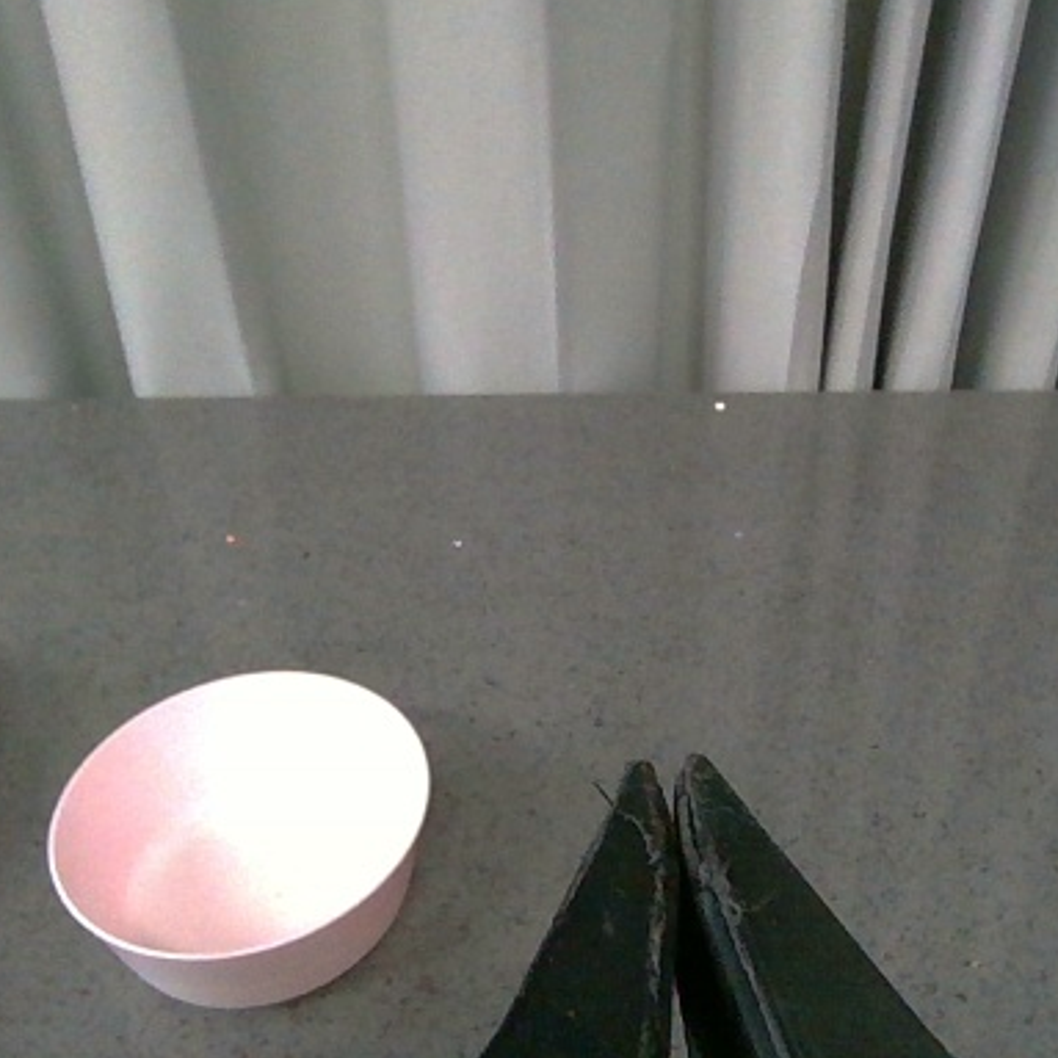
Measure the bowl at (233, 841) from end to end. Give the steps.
Actual size ≈ 12.2 cm
Opposite edges: (129, 966), (371, 693)
Size in pixels = √((371 - 129)² + (966 - 693)²) = 365 px
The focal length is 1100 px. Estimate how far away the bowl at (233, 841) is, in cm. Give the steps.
Depth = focal length × actual size / size in pixels = 1100 × 12.2 / 365 = 36.8 cm
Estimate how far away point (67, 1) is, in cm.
56.9
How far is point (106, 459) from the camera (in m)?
0.648
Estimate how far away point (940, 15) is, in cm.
57.2
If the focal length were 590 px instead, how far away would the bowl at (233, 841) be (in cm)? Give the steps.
Depth = focal length × actual size / size in pixels = 590 × 12.2 / 365 = 19.7 cm
